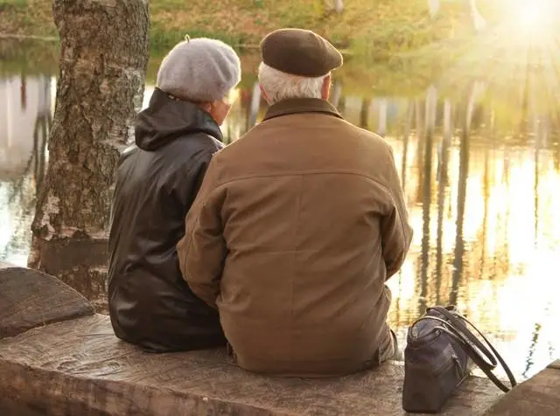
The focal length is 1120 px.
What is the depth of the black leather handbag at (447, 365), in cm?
311.9
